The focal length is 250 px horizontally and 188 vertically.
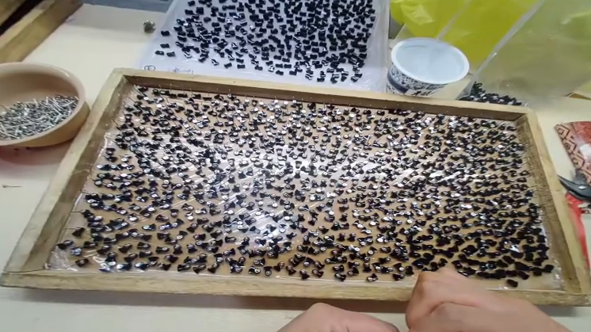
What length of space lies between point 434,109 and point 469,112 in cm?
4.3

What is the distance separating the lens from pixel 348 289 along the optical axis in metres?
0.187

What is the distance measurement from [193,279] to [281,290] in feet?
0.228

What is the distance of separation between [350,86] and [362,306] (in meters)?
0.307

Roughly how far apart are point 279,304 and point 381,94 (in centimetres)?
29.7

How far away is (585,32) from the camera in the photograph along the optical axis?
0.787 ft

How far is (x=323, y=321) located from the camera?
141 mm

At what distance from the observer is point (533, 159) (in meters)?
0.271

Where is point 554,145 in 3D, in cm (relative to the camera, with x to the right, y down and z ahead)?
(32.8, -3.4, 30.0)

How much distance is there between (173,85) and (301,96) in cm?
13.8

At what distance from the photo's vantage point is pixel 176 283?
0.188 meters

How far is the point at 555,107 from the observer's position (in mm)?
335

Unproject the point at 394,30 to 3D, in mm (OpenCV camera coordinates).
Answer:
(144, -257, 379)

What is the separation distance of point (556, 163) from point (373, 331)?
1.122 ft

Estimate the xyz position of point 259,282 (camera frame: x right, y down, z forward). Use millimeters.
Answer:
(-28, 122, 189)

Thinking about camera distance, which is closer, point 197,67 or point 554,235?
point 554,235

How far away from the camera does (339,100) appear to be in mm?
291

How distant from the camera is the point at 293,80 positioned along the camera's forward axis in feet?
1.037

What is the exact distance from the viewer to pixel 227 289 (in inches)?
7.29
